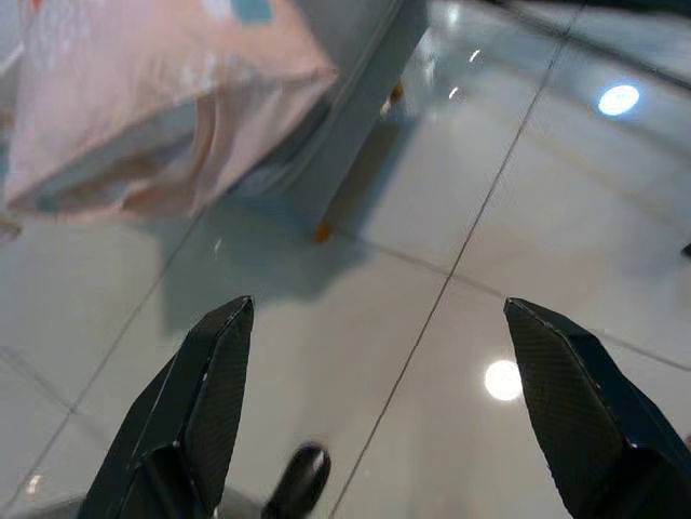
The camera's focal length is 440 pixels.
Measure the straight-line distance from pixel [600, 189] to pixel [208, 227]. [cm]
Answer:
Approx. 85.0 cm
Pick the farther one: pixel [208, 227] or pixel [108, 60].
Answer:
Pixel [208, 227]
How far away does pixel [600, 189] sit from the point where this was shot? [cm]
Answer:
Approx. 84.2 cm
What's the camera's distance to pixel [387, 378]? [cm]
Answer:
Approx. 78.6 cm
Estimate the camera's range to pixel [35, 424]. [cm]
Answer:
Approx. 97.2 cm
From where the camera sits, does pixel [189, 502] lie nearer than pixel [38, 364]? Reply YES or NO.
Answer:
YES
